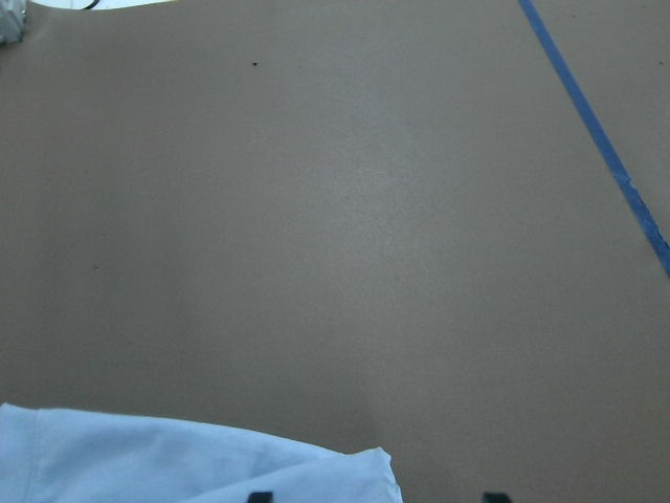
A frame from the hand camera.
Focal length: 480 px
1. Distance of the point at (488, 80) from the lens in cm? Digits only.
34.3
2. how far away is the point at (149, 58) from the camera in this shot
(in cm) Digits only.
34.7
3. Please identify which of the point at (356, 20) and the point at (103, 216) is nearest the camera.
point at (103, 216)
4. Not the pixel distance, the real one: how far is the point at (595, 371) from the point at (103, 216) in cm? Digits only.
29.1
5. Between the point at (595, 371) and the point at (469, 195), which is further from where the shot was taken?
point at (469, 195)
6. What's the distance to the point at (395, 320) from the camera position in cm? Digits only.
26.6
